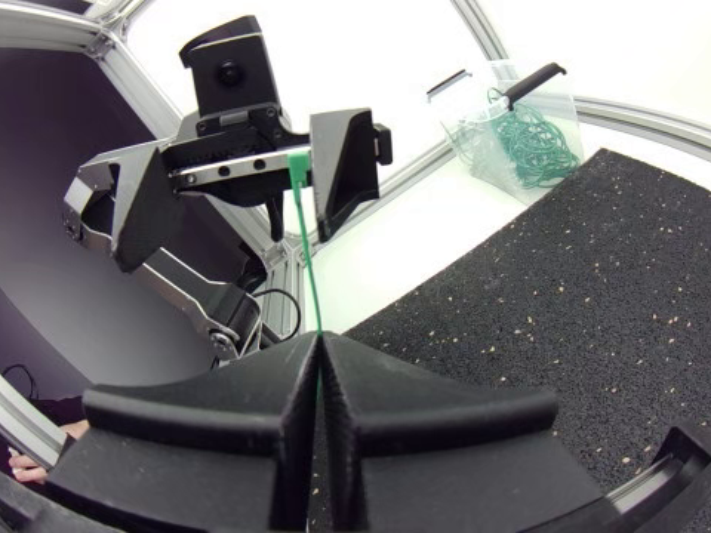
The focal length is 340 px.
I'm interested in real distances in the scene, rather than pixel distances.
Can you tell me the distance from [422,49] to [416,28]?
5.3cm

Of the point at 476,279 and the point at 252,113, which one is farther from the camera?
the point at 476,279

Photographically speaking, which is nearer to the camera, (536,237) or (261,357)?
(261,357)

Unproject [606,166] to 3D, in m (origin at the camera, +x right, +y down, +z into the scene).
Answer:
(0.378, -0.140, 0.382)

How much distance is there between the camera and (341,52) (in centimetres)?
63.9

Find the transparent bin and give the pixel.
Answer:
(523,128)

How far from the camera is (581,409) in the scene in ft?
0.71

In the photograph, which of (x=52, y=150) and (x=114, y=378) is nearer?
(x=114, y=378)

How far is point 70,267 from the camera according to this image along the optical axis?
1158 mm

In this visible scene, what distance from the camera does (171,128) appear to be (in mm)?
615

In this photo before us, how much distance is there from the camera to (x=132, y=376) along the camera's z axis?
1230 millimetres

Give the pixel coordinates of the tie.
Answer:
[298, 171]

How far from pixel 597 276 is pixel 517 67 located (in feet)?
1.25

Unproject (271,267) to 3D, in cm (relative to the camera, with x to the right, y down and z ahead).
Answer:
(-19.9, 0.3, 78.8)

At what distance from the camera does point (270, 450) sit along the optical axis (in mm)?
37

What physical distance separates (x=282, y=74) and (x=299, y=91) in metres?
0.06

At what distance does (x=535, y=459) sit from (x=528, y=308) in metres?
0.34

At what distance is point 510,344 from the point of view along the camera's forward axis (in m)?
0.31

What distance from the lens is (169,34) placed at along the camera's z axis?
0.54 m
